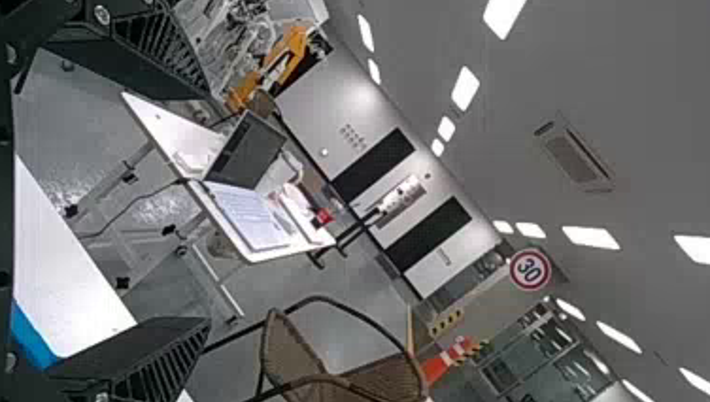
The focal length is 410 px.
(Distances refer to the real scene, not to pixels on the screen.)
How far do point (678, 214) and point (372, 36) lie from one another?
5586 mm

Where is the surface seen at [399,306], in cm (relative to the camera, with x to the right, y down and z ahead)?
(81.8, 195.3, 753.8)

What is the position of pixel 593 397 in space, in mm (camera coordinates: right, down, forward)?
(5451, 4490, 9193)

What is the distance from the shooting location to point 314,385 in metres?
1.583

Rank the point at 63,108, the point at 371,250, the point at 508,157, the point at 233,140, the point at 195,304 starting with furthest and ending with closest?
the point at 371,250, the point at 508,157, the point at 63,108, the point at 195,304, the point at 233,140

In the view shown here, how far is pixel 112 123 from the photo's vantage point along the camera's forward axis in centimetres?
266.8

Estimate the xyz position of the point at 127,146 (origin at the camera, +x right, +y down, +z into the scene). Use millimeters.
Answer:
(-1475, -355, 2657)

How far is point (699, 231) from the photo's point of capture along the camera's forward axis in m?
3.022

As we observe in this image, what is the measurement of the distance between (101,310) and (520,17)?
3494 millimetres

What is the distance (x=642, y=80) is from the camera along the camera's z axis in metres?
2.483

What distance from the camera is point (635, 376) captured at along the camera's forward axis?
7.809 m

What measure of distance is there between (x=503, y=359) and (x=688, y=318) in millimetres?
6335

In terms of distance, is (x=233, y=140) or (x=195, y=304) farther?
(x=195, y=304)

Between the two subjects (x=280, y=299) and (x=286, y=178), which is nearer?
(x=286, y=178)

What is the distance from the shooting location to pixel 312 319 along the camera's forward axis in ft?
11.828

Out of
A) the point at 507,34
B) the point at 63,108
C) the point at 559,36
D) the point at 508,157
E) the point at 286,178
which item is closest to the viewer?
the point at 286,178

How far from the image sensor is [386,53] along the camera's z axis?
24.084 feet

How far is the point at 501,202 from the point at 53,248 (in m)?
7.916

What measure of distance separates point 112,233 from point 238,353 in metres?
1.096

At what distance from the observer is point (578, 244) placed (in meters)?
5.550

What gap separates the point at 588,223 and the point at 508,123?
150.4cm

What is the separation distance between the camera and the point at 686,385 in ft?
18.531
